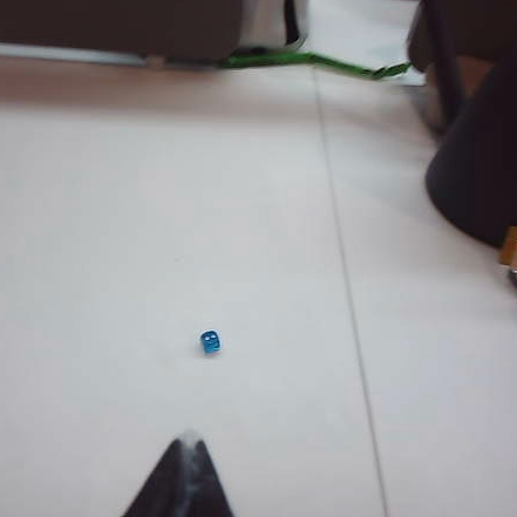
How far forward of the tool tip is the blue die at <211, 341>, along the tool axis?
~22.3 cm
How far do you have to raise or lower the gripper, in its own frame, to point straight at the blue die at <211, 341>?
down by 18.4 cm
